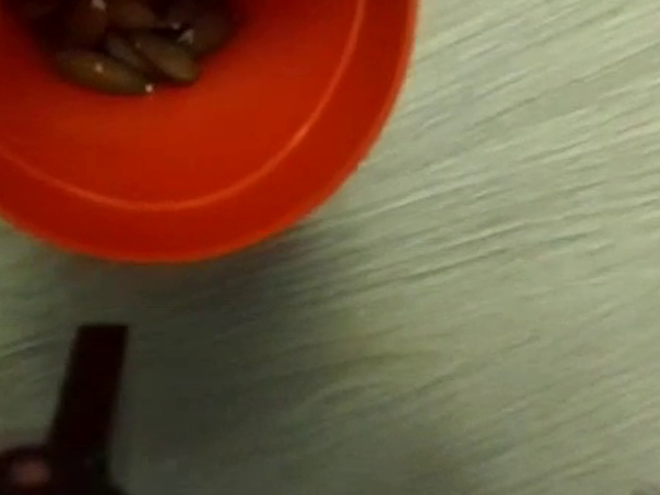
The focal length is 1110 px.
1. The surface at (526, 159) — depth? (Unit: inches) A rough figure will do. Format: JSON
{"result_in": 13}
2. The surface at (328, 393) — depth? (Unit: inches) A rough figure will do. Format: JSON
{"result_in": 13}
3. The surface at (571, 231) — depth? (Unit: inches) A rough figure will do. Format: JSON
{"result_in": 13}
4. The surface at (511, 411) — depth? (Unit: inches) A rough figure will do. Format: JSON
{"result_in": 14}
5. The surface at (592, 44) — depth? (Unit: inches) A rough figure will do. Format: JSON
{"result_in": 13}
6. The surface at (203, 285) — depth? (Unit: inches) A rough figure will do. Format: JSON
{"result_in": 13}
